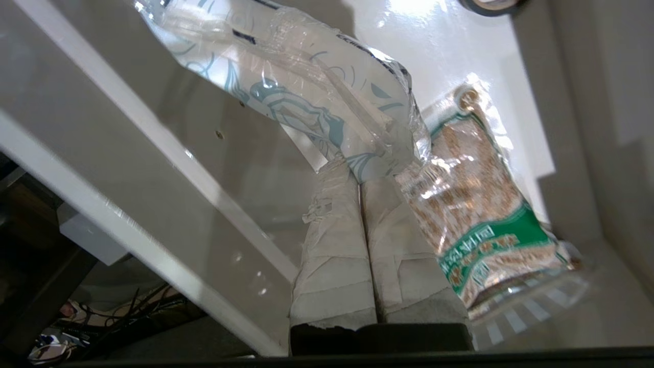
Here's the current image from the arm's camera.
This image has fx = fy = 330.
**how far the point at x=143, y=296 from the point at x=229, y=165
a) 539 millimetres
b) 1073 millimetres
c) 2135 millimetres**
b

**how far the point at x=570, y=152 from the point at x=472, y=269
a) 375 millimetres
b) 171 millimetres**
b

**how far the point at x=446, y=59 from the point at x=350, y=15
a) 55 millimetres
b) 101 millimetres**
b

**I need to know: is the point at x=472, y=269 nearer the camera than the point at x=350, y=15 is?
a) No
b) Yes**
a

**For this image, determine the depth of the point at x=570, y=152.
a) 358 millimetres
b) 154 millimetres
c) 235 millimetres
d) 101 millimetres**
a

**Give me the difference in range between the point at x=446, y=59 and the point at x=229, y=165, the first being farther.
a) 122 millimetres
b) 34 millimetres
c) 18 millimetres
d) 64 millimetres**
d

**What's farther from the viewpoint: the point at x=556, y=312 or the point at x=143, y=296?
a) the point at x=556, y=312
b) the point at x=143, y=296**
b

